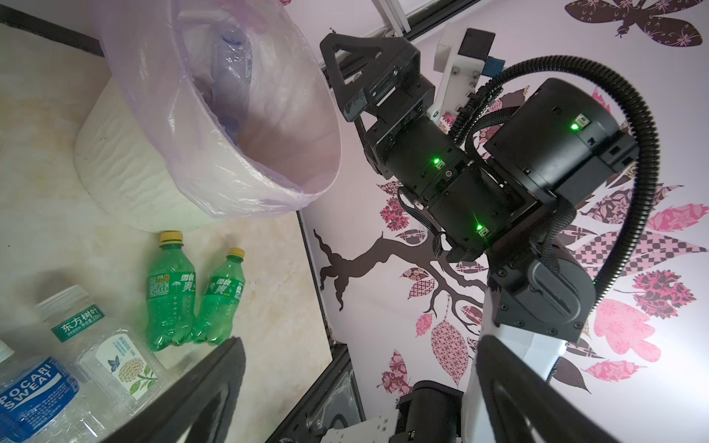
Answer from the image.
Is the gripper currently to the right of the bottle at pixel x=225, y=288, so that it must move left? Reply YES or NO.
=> YES.
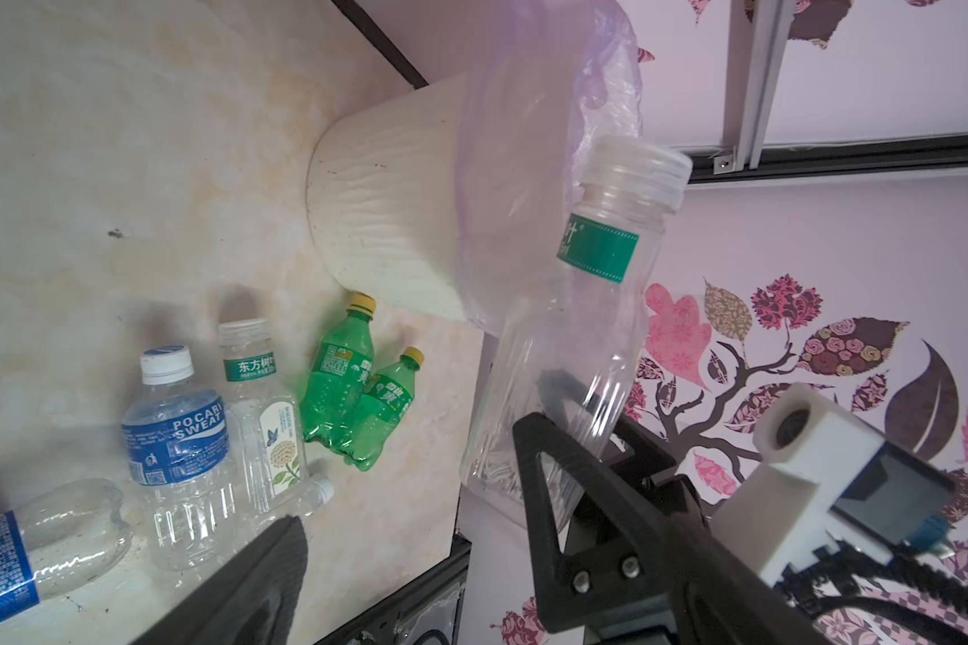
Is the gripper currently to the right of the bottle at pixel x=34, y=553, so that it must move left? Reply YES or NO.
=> YES.
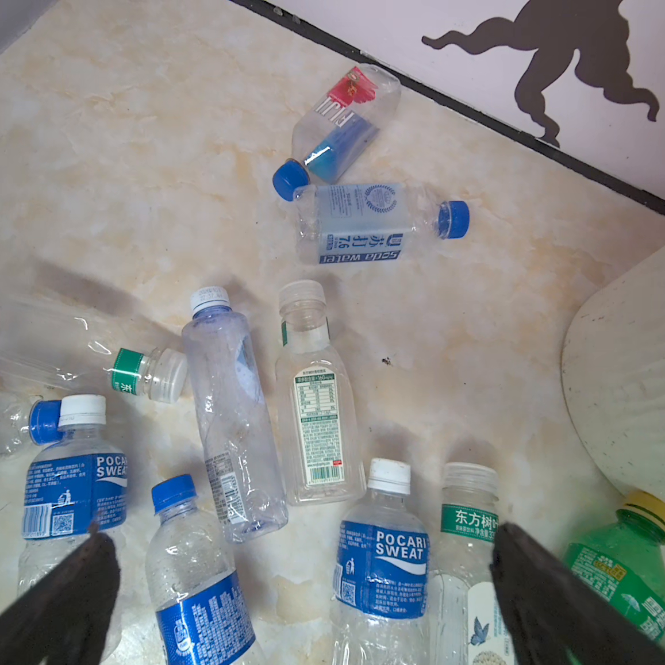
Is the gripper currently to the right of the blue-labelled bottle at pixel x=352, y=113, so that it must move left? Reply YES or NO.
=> NO.
